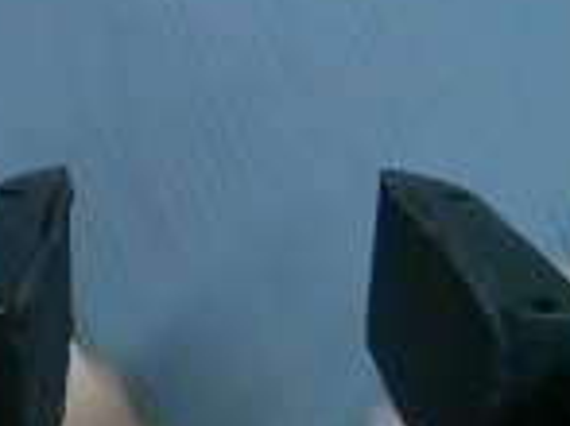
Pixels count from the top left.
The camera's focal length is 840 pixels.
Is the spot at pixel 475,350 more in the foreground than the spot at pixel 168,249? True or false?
True.
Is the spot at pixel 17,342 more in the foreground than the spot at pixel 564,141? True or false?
True.
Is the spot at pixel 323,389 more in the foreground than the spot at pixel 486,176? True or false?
True.
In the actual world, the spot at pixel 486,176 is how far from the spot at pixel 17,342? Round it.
4 inches.
